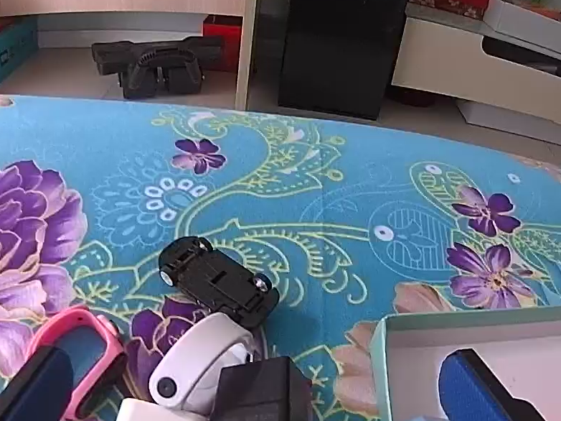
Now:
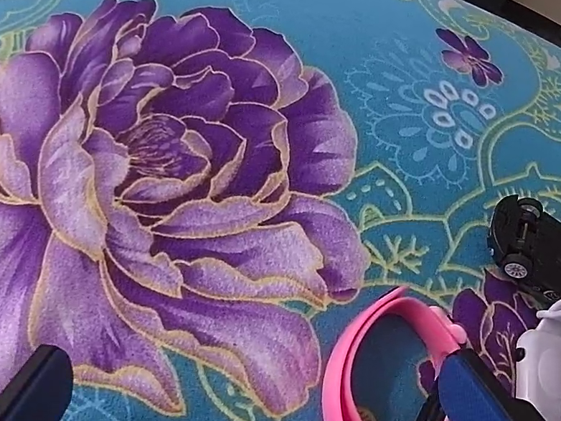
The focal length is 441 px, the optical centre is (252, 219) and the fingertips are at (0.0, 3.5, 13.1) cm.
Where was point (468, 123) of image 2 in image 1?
[176, 203]
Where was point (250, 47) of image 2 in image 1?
[38, 183]
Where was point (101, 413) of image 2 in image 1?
out of view
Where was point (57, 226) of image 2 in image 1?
out of view
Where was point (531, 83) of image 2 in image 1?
[258, 159]
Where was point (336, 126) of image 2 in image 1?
[75, 223]
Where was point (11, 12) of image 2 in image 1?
out of view
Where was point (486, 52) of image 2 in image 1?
[217, 146]
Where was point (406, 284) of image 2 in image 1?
[96, 308]
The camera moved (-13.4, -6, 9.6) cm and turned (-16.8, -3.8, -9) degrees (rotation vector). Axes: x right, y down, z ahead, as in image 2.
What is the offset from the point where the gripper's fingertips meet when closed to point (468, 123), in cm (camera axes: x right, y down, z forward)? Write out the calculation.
Match in image 1: (176, 203)
Lens distortion: too large to triangulate
Depth ≈ 20.2 cm
Right of the camera ≈ 11.0 cm
Down from the camera ≈ -4.9 cm
Offset = (right, down, depth) − fingertips = (11.0, -4.9, 20.2) − (0.0, 3.5, 13.1) = (11.0, -8.4, 7.1) cm
Between the fingers? no
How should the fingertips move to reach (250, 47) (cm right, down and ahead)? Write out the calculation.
Match in image 1: (38, 183)
Lens distortion: too large to triangulate
Depth ≈ 20.7 cm
Right of the camera ≈ -0.1 cm
Down from the camera ≈ -8.5 cm
Offset = (right, down, depth) − fingertips = (-0.1, -8.5, 20.7) − (0.0, 3.5, 13.1) = (-0.1, -12.0, 7.6) cm
Between the fingers? no
